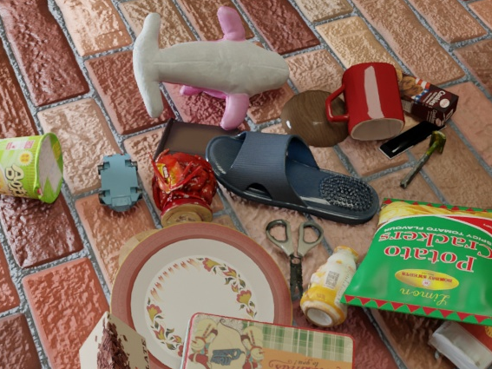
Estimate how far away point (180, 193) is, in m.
1.043
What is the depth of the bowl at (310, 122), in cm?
125.5
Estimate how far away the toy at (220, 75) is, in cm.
122.7
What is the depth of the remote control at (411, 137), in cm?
125.5
